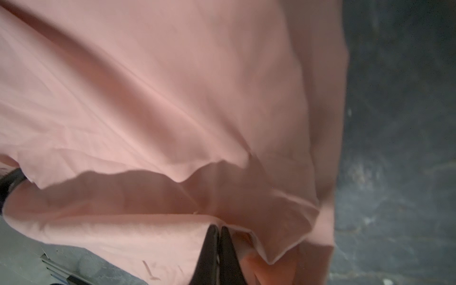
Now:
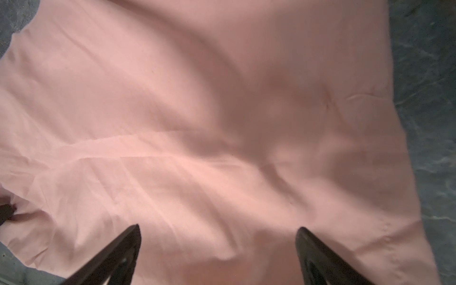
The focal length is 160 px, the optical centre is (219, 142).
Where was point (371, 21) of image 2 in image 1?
out of view
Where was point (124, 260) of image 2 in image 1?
on the gripper
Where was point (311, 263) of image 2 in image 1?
on the gripper
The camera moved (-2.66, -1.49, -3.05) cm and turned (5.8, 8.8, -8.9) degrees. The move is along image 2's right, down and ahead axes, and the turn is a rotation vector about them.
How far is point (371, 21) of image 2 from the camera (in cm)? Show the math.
In image 1: out of view, so can't triangulate
Depth ≈ 10.1 cm
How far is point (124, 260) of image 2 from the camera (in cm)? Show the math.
In image 1: it moves with the camera, so can't triangulate
Depth ≈ 7.1 cm
